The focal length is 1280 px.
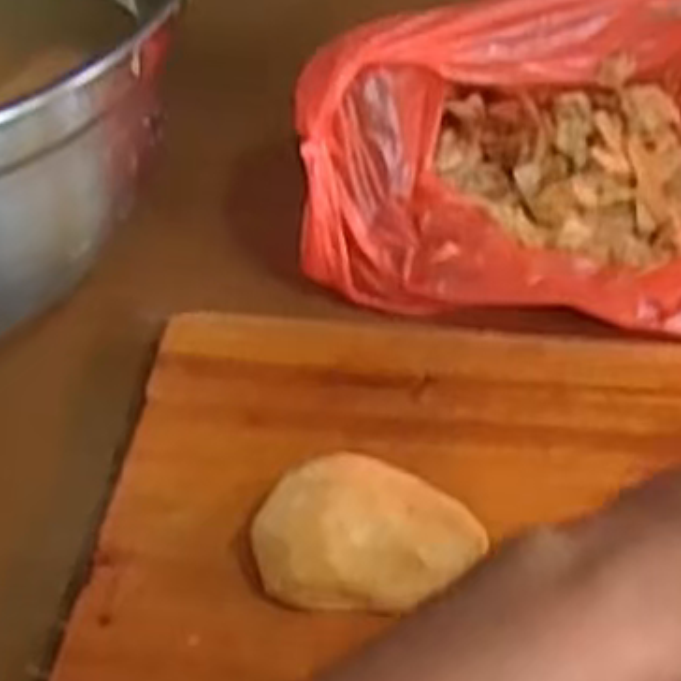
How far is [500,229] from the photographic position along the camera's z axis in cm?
60.6

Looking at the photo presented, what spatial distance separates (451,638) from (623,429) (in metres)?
0.198

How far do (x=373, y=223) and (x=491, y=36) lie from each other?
103 mm

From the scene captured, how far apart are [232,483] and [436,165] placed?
0.206 metres

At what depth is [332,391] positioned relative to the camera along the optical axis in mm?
542

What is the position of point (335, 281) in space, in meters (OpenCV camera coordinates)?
(-0.002, -0.028, 0.607)

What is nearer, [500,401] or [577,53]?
[500,401]

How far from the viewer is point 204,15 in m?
0.866

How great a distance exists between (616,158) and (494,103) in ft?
0.302

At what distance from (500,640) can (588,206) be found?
0.307 m

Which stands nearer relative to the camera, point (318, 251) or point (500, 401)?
point (500, 401)

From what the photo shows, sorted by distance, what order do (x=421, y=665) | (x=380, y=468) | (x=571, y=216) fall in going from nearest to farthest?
(x=421, y=665) → (x=380, y=468) → (x=571, y=216)

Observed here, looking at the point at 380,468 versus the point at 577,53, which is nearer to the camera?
the point at 380,468

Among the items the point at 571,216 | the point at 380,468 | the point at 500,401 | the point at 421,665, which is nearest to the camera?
the point at 421,665

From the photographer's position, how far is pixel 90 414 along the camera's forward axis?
555mm

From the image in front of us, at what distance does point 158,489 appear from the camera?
502 millimetres

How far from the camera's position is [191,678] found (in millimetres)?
442

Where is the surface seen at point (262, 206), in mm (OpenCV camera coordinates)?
(-40, -70, 677)

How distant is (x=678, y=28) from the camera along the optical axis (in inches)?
25.22

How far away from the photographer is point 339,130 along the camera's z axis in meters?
0.599

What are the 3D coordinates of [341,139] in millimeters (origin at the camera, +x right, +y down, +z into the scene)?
(1, -93, 601)

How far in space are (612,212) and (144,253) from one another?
228mm

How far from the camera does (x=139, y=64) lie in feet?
1.695
